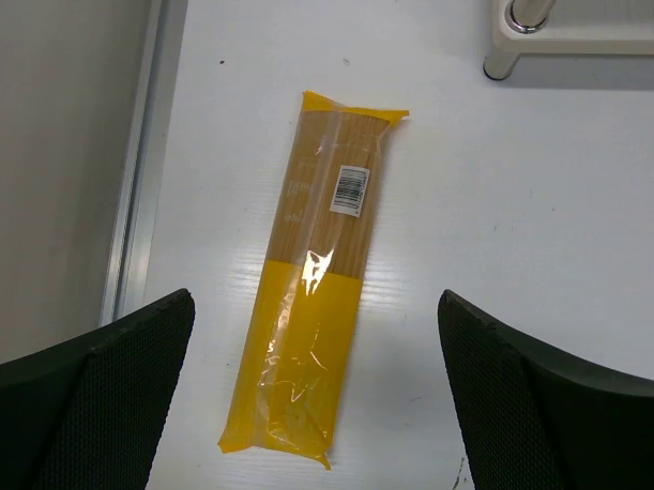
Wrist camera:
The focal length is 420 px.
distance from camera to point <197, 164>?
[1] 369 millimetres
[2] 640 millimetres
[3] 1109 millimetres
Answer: 1
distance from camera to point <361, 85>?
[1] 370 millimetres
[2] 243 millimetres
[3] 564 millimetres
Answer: 1
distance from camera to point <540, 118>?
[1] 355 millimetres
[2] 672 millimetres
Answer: 1
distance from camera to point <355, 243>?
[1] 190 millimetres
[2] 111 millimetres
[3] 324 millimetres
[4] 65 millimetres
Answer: 3
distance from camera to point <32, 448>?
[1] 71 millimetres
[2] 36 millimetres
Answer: 1
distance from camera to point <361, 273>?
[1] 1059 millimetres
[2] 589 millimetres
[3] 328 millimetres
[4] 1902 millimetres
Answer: 3
